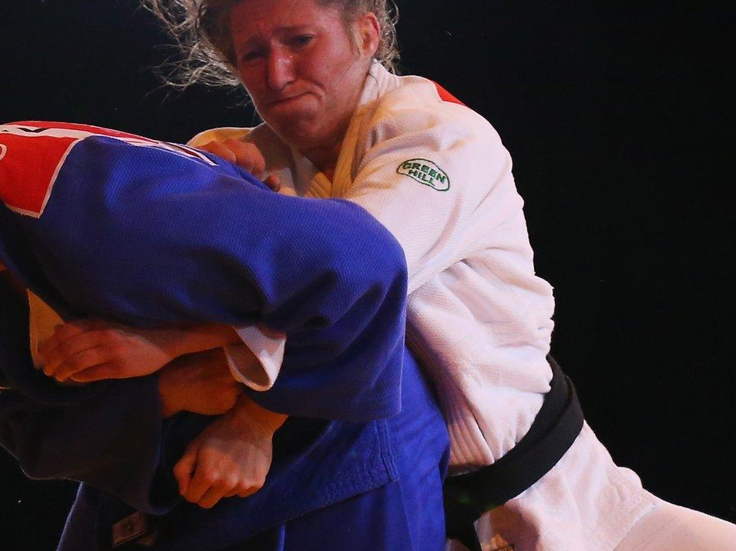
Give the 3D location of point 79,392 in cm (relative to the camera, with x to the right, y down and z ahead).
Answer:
(-29, 12, 286)

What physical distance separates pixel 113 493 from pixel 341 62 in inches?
29.8

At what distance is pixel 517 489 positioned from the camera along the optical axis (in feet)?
10.8

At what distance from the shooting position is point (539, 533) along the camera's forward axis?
325cm

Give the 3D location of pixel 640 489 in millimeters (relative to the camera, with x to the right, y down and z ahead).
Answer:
(334, 263, 3464)

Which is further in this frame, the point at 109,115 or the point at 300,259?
the point at 109,115

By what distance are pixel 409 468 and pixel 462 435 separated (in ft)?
0.69

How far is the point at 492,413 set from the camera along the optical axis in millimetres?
3206

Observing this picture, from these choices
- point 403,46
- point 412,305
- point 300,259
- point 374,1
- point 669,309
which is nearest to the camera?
point 300,259

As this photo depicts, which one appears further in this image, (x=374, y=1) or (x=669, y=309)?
(x=669, y=309)

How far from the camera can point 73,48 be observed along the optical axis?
18.9 feet

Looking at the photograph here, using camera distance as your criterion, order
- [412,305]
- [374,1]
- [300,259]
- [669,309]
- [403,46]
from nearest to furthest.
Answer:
[300,259] < [412,305] < [374,1] < [403,46] < [669,309]

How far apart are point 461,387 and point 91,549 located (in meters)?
0.46

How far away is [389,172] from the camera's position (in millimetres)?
3083

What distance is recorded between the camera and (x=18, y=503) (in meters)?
8.00

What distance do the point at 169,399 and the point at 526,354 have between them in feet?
2.06

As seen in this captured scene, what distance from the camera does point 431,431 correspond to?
3128 millimetres

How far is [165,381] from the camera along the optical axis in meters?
2.83

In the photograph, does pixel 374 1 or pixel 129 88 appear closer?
pixel 374 1

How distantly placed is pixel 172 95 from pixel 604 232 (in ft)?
11.6

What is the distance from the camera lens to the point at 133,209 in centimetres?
261

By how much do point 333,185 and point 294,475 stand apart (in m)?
0.64

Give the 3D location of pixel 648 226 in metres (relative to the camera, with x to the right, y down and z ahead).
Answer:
(0.89, -0.15, 8.98)
